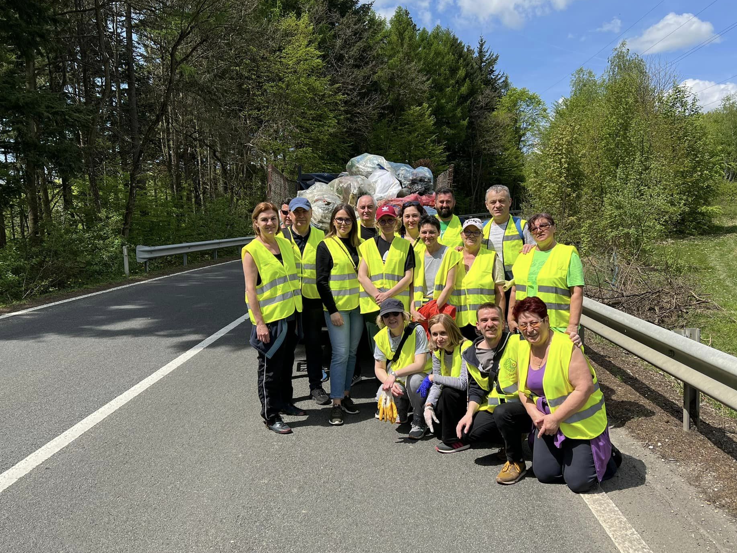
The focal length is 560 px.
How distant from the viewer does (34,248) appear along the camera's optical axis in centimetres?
1274

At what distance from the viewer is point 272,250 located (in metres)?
4.84

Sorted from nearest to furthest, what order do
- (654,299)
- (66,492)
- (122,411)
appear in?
1. (66,492)
2. (122,411)
3. (654,299)

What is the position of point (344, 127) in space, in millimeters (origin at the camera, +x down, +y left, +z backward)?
(-8336, 1331, -31501)

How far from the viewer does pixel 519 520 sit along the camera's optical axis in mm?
3066

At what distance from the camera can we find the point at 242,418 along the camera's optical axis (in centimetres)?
470

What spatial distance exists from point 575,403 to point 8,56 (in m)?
20.4

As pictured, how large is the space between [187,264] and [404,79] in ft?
87.0

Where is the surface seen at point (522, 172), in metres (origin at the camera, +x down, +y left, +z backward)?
(-10.35, -15.40, -55.67)

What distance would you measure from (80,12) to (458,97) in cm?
3506

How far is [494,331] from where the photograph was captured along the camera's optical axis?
4.11 metres

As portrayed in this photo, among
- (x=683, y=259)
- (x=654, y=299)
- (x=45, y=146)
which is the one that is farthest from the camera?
(x=683, y=259)

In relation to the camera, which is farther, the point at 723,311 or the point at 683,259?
the point at 683,259

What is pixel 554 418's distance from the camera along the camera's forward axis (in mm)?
3481

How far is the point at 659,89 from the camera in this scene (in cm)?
2792

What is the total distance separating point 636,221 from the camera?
14.2m

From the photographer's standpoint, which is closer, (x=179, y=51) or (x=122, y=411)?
(x=122, y=411)

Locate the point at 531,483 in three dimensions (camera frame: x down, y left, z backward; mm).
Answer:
(1332, -1049, -3572)

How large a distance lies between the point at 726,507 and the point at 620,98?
2739 cm

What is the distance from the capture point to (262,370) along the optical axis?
463 cm

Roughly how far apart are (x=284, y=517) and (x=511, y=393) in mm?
1765

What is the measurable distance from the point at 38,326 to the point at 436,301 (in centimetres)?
619

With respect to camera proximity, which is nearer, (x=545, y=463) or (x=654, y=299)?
(x=545, y=463)
